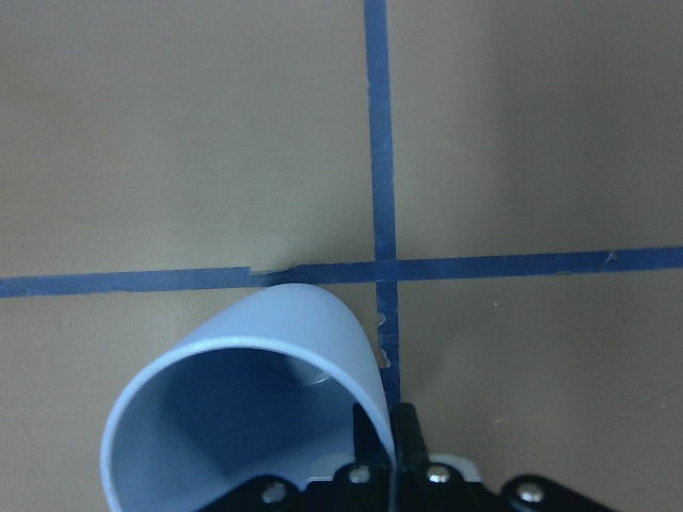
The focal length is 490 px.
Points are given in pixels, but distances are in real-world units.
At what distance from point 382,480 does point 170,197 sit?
6.59 inches

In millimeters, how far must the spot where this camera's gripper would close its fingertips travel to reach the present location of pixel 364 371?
26

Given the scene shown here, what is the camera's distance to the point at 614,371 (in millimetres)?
227

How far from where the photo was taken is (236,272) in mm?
232

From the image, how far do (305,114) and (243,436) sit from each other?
0.451 ft

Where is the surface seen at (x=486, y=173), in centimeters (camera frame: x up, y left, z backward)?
(3.8, -6.3, -22.1)

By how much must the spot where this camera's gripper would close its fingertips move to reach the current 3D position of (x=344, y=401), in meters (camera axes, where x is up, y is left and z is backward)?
(-0.005, 0.013, -0.055)

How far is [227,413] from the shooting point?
18.3 cm

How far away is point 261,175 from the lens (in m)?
0.226

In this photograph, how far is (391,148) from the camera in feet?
0.728

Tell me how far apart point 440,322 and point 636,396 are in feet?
0.317

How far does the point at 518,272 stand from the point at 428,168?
63 mm

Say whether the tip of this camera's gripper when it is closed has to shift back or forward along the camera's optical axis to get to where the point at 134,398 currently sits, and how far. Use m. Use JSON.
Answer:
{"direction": "back", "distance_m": 0.026}

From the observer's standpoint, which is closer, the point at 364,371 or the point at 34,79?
the point at 364,371

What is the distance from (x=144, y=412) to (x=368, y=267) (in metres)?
0.118

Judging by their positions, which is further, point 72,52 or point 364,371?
point 72,52

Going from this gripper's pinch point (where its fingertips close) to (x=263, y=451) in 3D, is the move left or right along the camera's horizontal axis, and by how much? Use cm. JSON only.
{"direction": "left", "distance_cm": 4.2}

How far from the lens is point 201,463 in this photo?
0.156 metres

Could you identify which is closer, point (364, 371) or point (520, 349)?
point (364, 371)

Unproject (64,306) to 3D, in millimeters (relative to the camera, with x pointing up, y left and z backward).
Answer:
(-24, 135, -239)

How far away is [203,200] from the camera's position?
9.02 inches

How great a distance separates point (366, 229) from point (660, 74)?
0.469ft

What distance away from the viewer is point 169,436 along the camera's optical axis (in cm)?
14.8

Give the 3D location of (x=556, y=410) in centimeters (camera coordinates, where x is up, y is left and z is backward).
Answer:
(-7.1, -9.9, -23.1)

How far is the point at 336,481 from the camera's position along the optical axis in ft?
0.368
